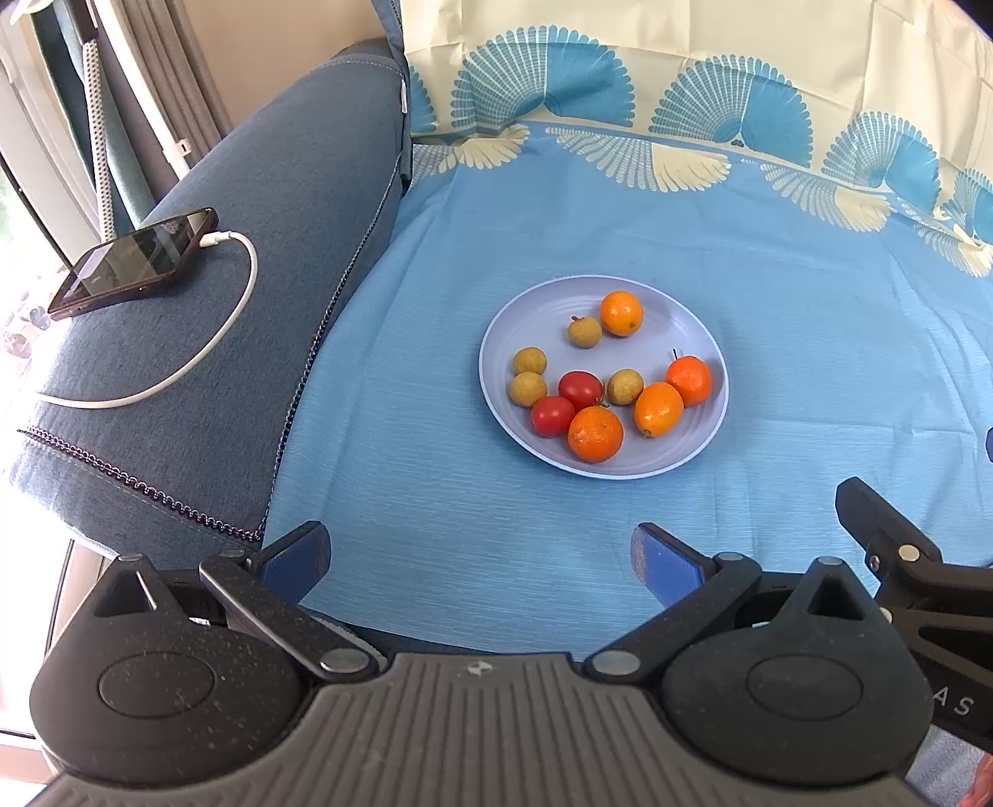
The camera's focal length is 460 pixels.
**If this shot were displayed unmirrored, unlike a selfie preview, is the larger orange fruit at column 594, row 429 on the right or left of the phone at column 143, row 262?
A: right B: left**
A

**Which edge should a side-to-side scan start from, left or right, if the larger orange fruit at column 594, row 429 is meant to come after the phone?
A: right B: left**
B

**Plotting raw top-origin pixel (x, y) centers on a standard y-up chart, which point sits nearer the chart's bottom, the phone or the larger orange fruit at column 594, row 429?
A: the larger orange fruit B: the phone**
B

